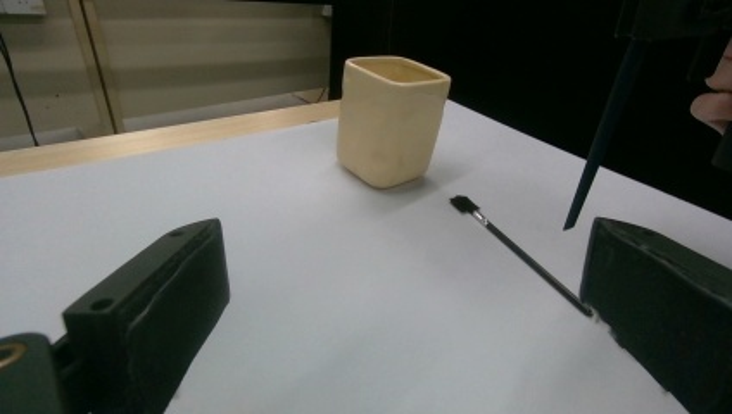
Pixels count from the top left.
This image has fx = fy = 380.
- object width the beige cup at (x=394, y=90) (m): 0.098
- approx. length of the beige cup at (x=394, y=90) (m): 0.138
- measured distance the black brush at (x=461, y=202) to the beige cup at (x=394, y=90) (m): 0.134
